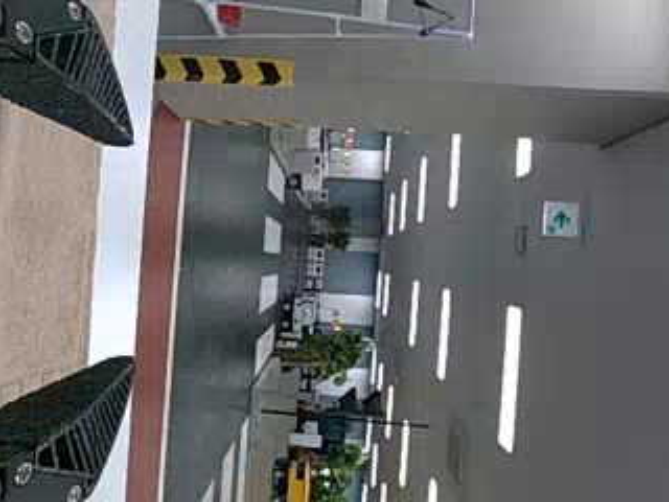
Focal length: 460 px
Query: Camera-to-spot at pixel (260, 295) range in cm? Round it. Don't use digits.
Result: six hundred fifty-one centimetres
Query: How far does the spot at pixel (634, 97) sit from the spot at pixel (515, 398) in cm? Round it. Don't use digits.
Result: two hundred seventy-one centimetres
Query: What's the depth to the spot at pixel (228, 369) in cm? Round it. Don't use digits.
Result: four hundred seventy-five centimetres
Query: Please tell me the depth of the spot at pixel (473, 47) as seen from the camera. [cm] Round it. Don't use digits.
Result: two hundred thirteen centimetres
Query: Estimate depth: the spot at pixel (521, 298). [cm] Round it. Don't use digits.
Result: four hundred three centimetres
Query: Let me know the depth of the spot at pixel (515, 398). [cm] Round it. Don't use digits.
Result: three hundred ninety-nine centimetres
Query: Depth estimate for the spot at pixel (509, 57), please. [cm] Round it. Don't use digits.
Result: two hundred thirteen centimetres
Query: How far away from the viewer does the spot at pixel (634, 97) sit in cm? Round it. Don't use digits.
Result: two hundred fifteen centimetres
